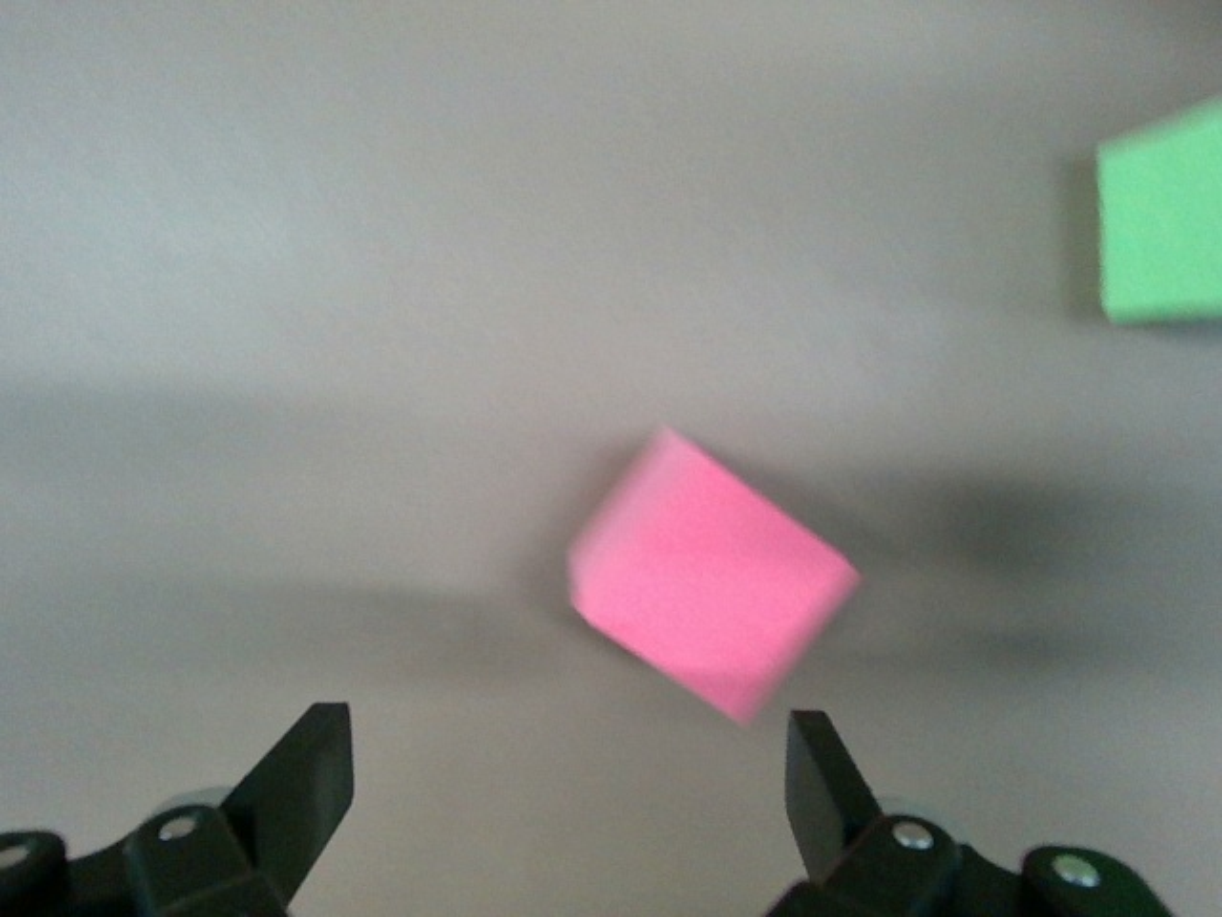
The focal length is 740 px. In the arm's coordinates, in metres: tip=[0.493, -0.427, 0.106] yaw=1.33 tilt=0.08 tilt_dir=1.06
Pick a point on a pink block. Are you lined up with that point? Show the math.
Pink block: pixel (690, 568)
Where the gripper would land: (566, 601)
Offset right in the image ≈ 0.036 m
Offset up in the image ≈ 0.026 m
Image right, in the arm's axes = (cos(yaw), sin(yaw)) = (cos(1.33), sin(1.33)) = (0.238, 0.971)
Image up, in the arm's axes = (-sin(yaw), cos(yaw)) = (-0.971, 0.238)
Move = offset right × image right + offset up × image up = 0.036 × (0.238, 0.971) + 0.026 × (-0.971, 0.238) = (-0.017, 0.041) m
New position = tip + move = (0.493, -0.427) + (-0.017, 0.041) = (0.476, -0.386) m
Length of the move = √((-0.017)² + 0.041²) = 0.044 m
Lined up (within 0.02 m)? 0.044 ≥ 0.02, so no
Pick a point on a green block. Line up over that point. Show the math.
Green block: pixel (1159, 172)
Where the gripper would land: (566, 601)
Offset right in the image ≈ 0.200 m
Offset up in the image ≈ 0.146 m
Image right, in the arm's axes = (cos(yaw), sin(yaw)) = (cos(1.33), sin(1.33)) = (0.238, 0.971)
Image up, in the arm's axes = (-sin(yaw), cos(yaw)) = (-0.971, 0.238)
Move = offset right × image right + offset up × image up = 0.200 × (0.238, 0.971) + 0.146 × (-0.971, 0.238) = (-0.094, 0.229) m
New position = tip + move = (0.493, -0.427) + (-0.094, 0.229) = (0.399, -0.198) m
Length of the move = √((-0.094)² + 0.229²) = 0.248 m
Already lined up (within 0.02 m)? 0.248 ≥ 0.02, so no
